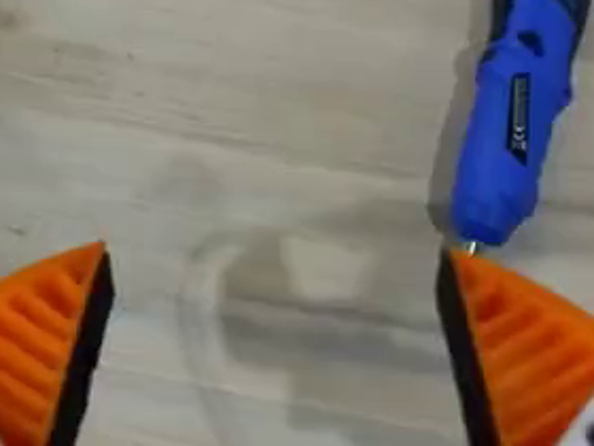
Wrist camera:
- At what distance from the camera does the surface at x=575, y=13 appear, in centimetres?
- It's about 44.6 cm away.
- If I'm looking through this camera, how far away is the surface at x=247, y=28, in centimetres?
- 47.5 cm.
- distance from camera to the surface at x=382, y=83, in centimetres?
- 47.7 cm, roughly.
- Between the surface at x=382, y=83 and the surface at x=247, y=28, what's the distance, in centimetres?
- My estimate is 9.0 cm.
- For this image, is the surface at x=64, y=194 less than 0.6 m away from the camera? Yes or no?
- yes
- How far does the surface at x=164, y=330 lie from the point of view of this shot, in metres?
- I'd estimate 0.471 m.
